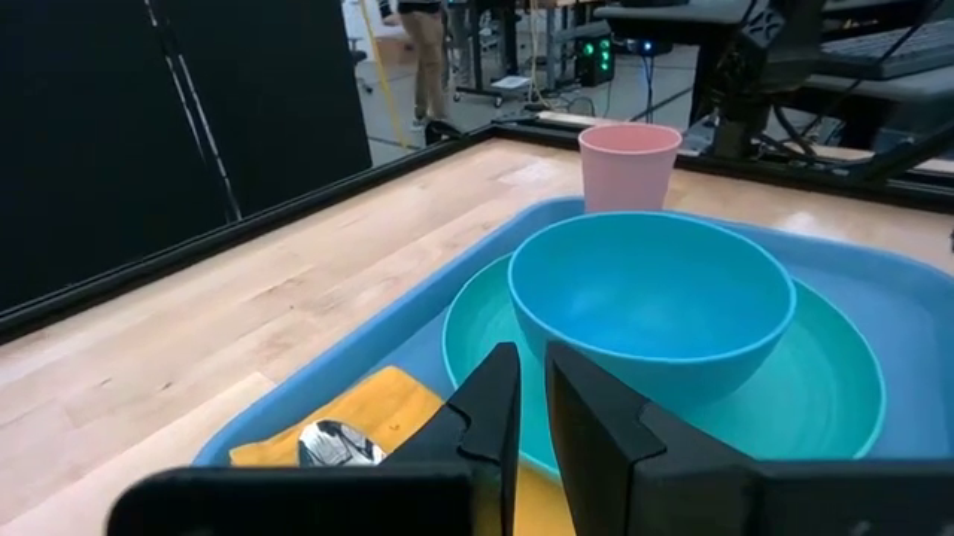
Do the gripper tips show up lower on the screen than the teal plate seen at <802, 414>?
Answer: No.
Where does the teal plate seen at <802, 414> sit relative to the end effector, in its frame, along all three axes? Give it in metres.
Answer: 0.171 metres right, 0.112 metres down and 0.131 metres forward, relative to the hand.
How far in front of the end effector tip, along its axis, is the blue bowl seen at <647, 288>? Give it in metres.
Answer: The blue bowl seen at <647, 288>: 0.214 metres.
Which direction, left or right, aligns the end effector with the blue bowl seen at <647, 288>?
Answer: Right, I think.
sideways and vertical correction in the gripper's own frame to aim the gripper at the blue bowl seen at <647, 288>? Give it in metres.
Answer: In the tool frame, pointing the fingers straight at the blue bowl seen at <647, 288> calls for a shift of 0.104 metres right and 0.068 metres down.
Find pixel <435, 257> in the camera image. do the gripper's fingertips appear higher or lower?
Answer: In the camera image, the gripper's fingertips appear lower than pixel <435, 257>.
